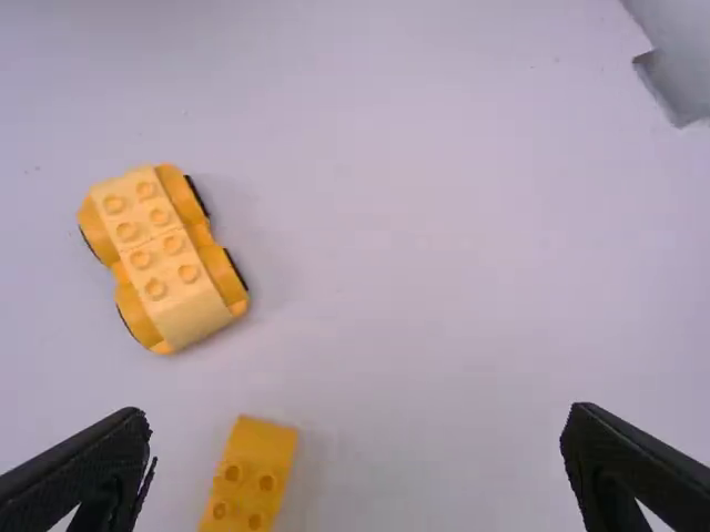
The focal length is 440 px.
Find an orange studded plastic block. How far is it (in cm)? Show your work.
Location: (255, 466)
Endpoints: (217, 471), (284, 491)
Size in pixels = sqrt((284 - 217)^2 + (491 - 471)^2) = 70 px
Real size: about 3.3 cm
Distance = focal length * real size / size in pixels = 440 * 3.3 / 70 = 20.7 cm
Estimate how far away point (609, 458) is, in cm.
7.8
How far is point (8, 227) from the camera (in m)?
0.24
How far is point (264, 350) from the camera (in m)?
0.24
